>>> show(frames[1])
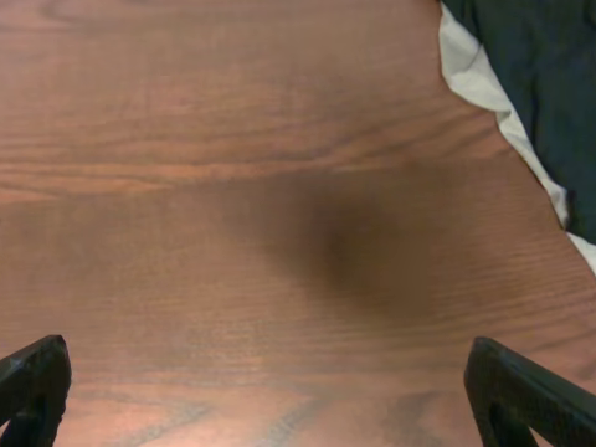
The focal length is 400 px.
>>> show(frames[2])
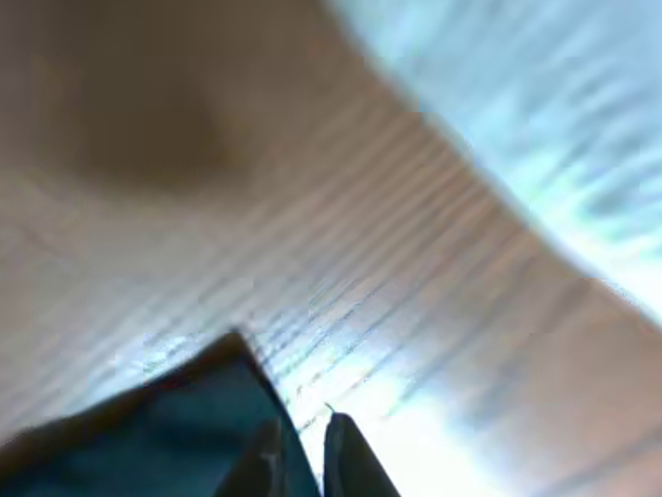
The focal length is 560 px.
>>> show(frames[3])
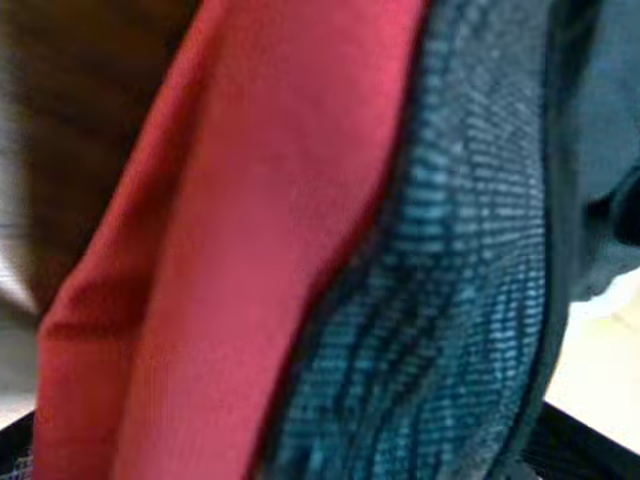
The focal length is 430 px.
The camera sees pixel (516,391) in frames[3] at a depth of 0.08 meters.
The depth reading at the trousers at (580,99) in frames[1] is 0.34 meters.
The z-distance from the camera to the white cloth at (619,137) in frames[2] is 0.14 meters.
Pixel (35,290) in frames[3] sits 0.07 meters from the camera.
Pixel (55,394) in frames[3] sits 0.07 meters from the camera.
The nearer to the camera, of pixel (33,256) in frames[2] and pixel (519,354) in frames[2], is pixel (33,256) in frames[2].
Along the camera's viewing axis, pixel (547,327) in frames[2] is 0.17 meters out.
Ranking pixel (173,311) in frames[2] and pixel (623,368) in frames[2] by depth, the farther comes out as pixel (623,368) in frames[2].
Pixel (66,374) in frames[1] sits 0.09 meters from the camera.
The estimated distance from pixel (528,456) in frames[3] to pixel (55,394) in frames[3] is 0.08 meters.
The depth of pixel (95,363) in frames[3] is 0.07 meters.
